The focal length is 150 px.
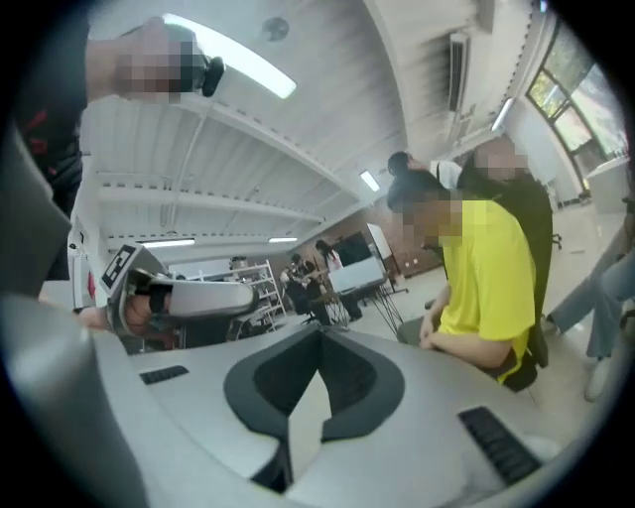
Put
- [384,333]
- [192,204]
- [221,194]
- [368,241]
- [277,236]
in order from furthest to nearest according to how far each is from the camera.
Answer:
[277,236] → [368,241] → [221,194] → [192,204] → [384,333]

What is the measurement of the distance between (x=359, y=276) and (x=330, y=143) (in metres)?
2.153

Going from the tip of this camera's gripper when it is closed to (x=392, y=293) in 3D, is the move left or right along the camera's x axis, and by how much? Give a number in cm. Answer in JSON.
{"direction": "right", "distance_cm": 173.7}

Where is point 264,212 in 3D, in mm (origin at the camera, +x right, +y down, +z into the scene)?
(-1167, -856, 3216)

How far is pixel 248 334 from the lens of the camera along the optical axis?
2179mm

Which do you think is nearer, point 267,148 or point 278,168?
point 267,148

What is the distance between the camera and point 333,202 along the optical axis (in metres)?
4.348

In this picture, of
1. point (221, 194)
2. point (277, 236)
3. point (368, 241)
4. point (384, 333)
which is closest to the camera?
point (384, 333)

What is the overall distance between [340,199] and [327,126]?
101.26 inches

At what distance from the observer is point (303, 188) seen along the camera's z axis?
3.170m

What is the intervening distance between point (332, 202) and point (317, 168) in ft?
6.512

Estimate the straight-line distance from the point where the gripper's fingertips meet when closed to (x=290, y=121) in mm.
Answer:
2283

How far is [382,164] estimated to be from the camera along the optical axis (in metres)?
3.194

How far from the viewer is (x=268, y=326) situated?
8.203 ft

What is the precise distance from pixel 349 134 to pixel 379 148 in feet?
3.068

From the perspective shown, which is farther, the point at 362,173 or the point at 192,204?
the point at 362,173

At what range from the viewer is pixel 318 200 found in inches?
158.71

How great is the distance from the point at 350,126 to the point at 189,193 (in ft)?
9.144

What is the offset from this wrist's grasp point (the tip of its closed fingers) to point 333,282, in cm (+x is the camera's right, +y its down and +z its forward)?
(22.2, 33.4, 170.1)

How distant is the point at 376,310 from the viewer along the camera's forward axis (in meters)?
2.631

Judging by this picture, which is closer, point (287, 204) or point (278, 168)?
point (278, 168)

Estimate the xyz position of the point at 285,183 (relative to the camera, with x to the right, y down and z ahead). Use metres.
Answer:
(-0.614, -1.342, 2.785)

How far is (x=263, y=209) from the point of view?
315.2cm

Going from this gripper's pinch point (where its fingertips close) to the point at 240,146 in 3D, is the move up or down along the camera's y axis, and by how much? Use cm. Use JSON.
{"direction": "up", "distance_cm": 145.2}

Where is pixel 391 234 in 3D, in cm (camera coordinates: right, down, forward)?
(215.3, -46.4, 402.0)

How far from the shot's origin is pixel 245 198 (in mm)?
2765

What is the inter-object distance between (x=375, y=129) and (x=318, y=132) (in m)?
1.062
